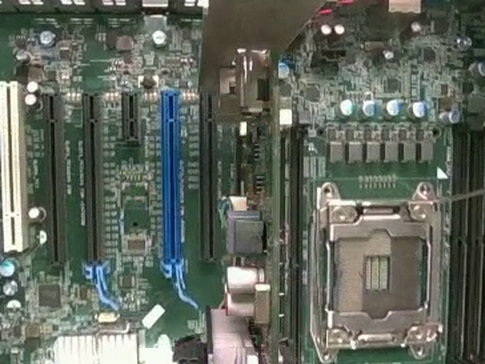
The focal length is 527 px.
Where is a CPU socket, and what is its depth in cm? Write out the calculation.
Location: (375, 272)
Edge pixels: (374, 200), (374, 347)
Apparent size = 347 - 200 = 147 px
Physical size: about 8.3 cm
Distance from the camera = focal length * physical size / apparent size = 527 * 8.3 / 147 = 29.8 cm
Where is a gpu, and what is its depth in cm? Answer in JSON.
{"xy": [247, 239], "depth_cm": 13.1}
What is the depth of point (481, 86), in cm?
29.6
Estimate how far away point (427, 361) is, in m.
0.305
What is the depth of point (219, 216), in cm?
28.6
